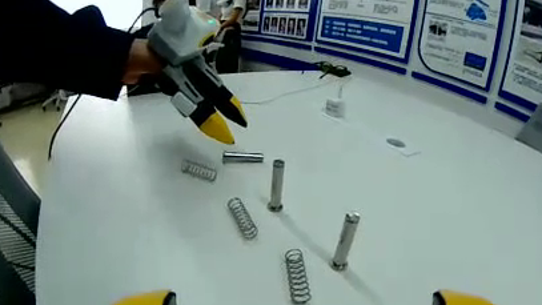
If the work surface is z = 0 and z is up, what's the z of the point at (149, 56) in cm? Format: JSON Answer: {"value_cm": 14.7}
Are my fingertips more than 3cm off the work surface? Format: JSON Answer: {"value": true}
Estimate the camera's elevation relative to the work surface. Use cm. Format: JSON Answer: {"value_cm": 18.7}
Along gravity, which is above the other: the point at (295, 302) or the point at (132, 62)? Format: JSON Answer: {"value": "point at (132, 62)"}
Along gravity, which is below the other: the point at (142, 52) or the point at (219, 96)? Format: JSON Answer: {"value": "point at (219, 96)"}
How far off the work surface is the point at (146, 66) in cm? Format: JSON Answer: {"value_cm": 13.5}
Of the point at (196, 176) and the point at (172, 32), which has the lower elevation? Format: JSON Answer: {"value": "point at (196, 176)"}
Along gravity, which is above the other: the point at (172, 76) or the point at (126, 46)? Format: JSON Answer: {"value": "point at (126, 46)"}
